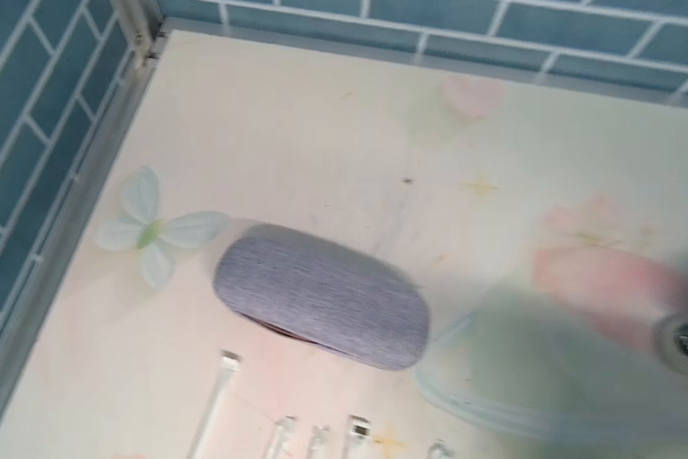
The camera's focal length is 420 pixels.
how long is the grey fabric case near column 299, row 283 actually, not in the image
The actual length of the grey fabric case near column 299, row 283 is close to 0.159 metres.

